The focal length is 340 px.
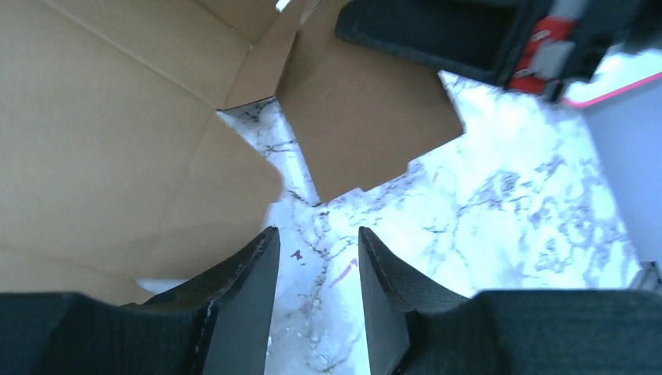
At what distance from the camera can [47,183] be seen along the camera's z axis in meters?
0.129

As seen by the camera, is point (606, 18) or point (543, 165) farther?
point (543, 165)

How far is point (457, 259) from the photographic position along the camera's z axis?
267mm

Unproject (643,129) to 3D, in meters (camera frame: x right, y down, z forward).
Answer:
(0.484, -0.097, 0.524)

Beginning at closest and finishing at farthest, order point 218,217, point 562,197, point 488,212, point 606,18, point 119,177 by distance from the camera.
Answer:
point 606,18 → point 119,177 → point 218,217 → point 488,212 → point 562,197

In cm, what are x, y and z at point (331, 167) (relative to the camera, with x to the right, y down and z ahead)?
(-0.2, -1.3, 18.0)

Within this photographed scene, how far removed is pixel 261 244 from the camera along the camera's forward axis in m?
0.119

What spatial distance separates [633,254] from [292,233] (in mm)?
618

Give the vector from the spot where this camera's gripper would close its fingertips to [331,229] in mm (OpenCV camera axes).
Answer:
(6, 4, 54)

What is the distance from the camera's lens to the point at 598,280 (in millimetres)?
426

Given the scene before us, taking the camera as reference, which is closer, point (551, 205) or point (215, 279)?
point (215, 279)

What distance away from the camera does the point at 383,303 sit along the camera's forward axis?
0.246 feet

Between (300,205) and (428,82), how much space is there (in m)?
0.097

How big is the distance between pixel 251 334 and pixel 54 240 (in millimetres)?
92

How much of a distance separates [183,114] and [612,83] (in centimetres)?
49.6

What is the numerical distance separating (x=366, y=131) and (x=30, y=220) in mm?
139

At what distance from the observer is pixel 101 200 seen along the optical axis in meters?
0.138

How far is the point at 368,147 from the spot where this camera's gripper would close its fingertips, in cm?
4.8

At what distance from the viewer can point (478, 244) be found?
0.291 m

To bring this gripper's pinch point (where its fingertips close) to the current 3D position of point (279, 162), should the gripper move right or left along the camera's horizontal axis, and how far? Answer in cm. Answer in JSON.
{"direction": "left", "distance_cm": 2.4}

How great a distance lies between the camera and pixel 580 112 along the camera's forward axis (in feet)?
1.864

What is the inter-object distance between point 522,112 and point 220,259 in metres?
0.401

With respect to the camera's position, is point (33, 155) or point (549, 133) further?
point (549, 133)

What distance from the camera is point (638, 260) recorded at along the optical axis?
566mm

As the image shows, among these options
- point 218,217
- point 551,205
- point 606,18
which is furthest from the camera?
point 551,205

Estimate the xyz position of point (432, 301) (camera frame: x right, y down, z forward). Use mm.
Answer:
(21, 23, 71)

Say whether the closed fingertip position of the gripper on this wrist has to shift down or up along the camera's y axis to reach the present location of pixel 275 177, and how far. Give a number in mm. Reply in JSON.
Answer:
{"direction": "up", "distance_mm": 26}
